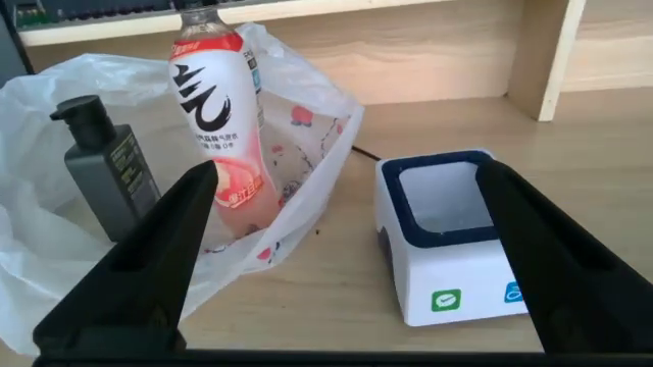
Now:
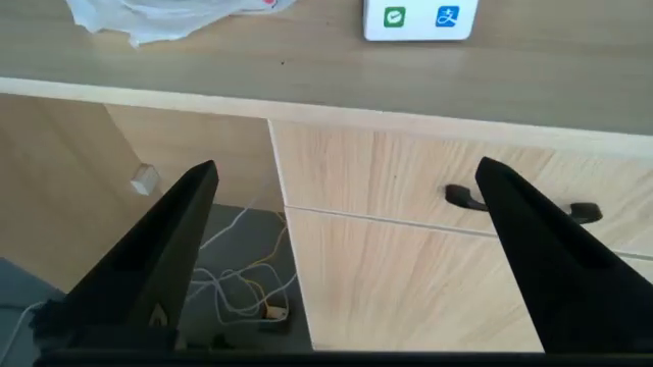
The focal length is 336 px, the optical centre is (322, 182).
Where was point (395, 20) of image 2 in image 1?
[447, 304]
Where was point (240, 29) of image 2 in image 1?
[234, 303]
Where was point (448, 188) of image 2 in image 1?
out of view
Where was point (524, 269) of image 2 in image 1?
on the gripper
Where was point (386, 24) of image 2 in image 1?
[434, 309]
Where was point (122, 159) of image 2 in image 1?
hidden
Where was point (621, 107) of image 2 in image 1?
out of view
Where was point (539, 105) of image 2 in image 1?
out of view
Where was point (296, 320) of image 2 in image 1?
out of view
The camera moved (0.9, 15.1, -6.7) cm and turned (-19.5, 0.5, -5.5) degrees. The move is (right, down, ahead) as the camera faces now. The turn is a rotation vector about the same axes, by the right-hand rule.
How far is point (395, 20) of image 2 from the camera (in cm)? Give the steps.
In image 1: (447, 304)
Lens distortion: small
Corrected for the turn = (447, 304) rotated by (19.5, -0.5, 5.5) degrees = (430, 195)
Disparity in y = 195 - 20 = 175 px
Pixels from centre = 195 - 182 = 13 px
Depth = (focal length * move down - pixels from centre * move ahead) / disparity = (336 * 15.1 - 13 * (-6.7)) / 175 = (5073.6 - (-87.1)) / 175 = 5160.7 / 175 = 29.5 cm
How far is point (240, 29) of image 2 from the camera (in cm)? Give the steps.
In image 1: (234, 303)
Lens distortion: small
Corrected for the turn = (234, 303) rotated by (19.5, -0.5, 5.5) degrees = (231, 176)
Disparity in y = 176 - 29 = 147 px
Pixels from centre = 176 - 182 = -6 px
Depth = (focal length * move down - pixels from centre * move ahead) / disparity = (336 * 15.1 - (-6) * (-6.7)) / 147 = (5073.6 - 40.2) / 147 = 5033.4 / 147 = 34.2 cm
